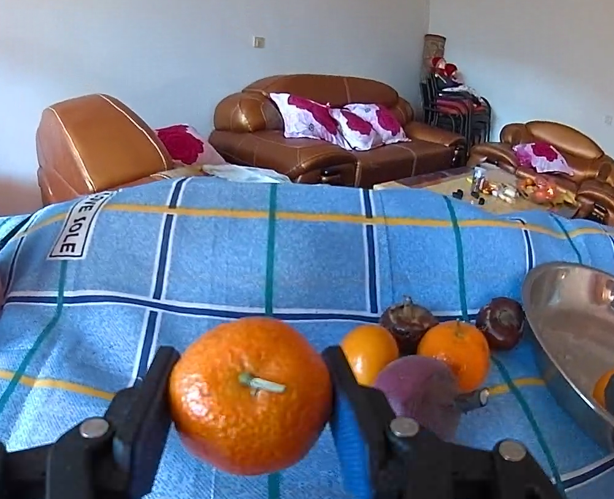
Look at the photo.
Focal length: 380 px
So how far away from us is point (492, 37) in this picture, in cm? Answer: 339.6 centimeters from the camera.
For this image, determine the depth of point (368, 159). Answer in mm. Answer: Roughly 2360 millimeters from the viewpoint.
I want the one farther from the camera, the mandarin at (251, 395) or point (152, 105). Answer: Point (152, 105) is the farther one.
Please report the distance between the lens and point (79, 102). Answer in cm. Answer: 109.1 centimeters from the camera.
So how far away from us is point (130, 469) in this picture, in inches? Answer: The camera is 2.5 inches from point (130, 469).
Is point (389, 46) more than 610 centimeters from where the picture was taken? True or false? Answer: false
